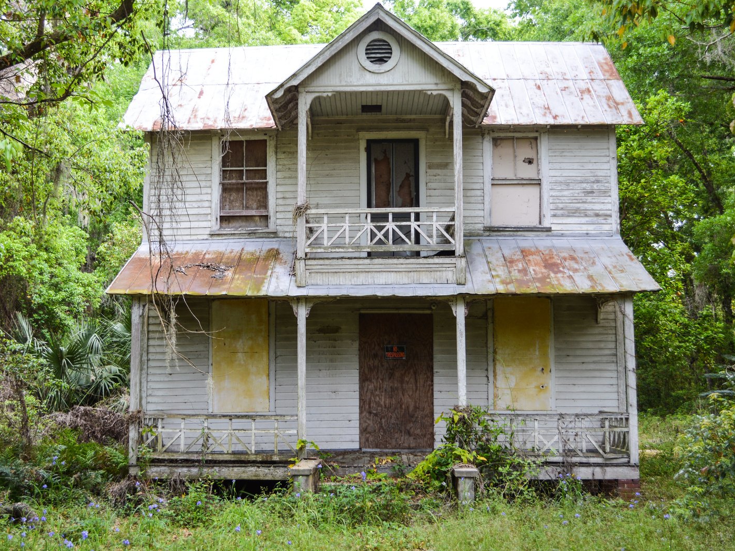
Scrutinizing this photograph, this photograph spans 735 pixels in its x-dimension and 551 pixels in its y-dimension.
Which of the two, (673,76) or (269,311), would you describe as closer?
(269,311)

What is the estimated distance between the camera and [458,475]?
9.23m

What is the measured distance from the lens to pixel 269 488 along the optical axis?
12009 mm

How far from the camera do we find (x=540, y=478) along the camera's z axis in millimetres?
10662

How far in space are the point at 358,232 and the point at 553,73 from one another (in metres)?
4.86

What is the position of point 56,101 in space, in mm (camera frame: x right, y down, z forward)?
(-3785, -2118, 8481)

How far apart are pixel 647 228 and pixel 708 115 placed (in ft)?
16.6

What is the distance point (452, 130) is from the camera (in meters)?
12.5

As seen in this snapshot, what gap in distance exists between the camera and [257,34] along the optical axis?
25.3 metres

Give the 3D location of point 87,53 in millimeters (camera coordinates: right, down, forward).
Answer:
(-3512, -2780, 8750)

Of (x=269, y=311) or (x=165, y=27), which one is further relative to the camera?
(x=269, y=311)

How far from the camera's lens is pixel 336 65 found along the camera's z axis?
1072 centimetres

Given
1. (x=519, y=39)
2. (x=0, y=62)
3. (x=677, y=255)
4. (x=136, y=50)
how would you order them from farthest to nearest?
(x=519, y=39)
(x=677, y=255)
(x=136, y=50)
(x=0, y=62)

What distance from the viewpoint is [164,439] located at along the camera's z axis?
12.1m

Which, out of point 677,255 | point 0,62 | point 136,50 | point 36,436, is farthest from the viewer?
point 677,255

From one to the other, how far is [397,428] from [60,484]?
542cm

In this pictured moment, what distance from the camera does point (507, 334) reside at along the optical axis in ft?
40.6

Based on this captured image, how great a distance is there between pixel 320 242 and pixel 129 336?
675 cm

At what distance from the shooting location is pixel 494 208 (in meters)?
12.6

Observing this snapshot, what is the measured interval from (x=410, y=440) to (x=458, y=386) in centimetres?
172

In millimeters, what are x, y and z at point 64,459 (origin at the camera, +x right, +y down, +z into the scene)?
(-4490, 2731, 10440)

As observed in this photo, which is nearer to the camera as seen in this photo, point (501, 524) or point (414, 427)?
point (501, 524)

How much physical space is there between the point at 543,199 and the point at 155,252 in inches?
268
